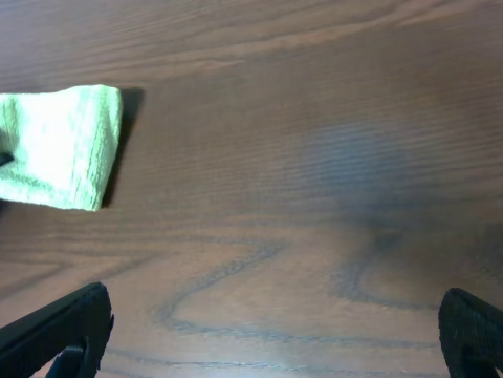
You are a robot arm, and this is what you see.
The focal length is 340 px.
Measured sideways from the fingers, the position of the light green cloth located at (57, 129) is 198 mm left.
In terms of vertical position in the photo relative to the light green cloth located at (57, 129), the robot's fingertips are further down.
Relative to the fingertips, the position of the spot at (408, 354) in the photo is lower.
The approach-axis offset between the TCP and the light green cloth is 230 mm.
